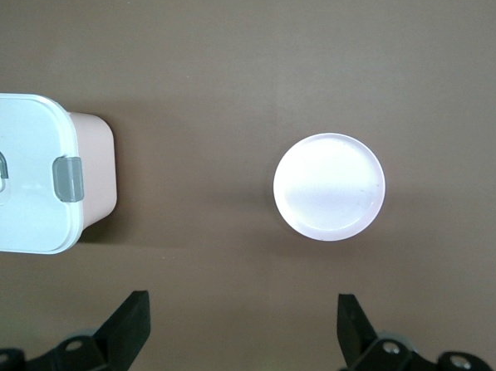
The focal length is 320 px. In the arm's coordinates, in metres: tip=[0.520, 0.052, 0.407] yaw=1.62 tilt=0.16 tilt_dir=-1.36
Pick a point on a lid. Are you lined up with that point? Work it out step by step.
Lid: at (41, 186)
Where the gripper would land: (296, 184)
Gap right in the picture ≈ -0.363 m
Gap up in the picture ≈ 0.015 m
Picture right, in the arm's axes = (cos(yaw), sin(yaw)) = (cos(1.62), sin(1.62)) = (-0.049, 0.999)
Picture up, in the arm's axes = (-sin(yaw), cos(yaw)) = (-0.999, -0.049)
Move = gap right × picture right + gap up × picture up = -0.363 × (-0.049, 0.999) + 0.015 × (-0.999, -0.049) = (0.003, -0.363) m
New position = tip + move = (0.520, 0.052) + (0.003, -0.363) = (0.523, -0.311) m
Length of the move = √(0.003² + (-0.363)²) = 0.363 m
Lined up (within 0.02 m)? 0.363 ≥ 0.02, so no
